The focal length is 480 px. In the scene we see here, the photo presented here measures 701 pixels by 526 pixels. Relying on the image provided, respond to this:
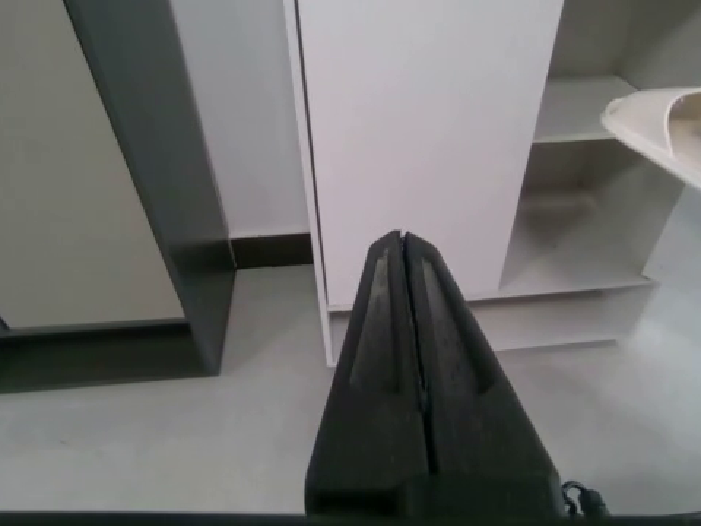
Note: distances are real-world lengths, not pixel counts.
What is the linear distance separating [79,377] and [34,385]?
0.220 ft

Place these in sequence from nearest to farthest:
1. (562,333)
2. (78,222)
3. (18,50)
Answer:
(18,50) < (78,222) < (562,333)

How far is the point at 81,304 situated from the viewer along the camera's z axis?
634 mm

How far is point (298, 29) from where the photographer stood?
441 millimetres

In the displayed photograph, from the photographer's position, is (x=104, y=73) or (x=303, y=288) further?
(x=303, y=288)

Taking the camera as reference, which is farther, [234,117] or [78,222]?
[234,117]

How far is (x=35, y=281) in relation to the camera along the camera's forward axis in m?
0.60

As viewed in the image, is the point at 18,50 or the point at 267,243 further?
the point at 267,243

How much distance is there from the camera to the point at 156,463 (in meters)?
0.65

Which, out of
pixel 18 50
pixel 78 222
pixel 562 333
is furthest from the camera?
pixel 562 333

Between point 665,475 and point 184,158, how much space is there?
78.8cm

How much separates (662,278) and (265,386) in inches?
23.87

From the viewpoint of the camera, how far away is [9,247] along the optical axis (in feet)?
1.87

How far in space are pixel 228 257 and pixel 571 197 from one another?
62.5 centimetres

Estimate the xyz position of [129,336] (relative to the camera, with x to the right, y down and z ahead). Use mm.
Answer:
(-354, 118, 771)

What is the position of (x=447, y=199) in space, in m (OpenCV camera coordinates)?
(0.116, -0.076, 0.570)

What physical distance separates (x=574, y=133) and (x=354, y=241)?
0.29m

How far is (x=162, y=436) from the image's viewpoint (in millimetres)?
681

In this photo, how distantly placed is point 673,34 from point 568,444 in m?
0.57

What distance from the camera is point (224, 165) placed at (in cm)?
80.7

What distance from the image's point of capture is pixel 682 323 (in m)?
0.79

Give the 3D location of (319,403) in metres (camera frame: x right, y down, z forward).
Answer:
(-0.046, 0.210, 0.708)

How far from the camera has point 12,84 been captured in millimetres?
459
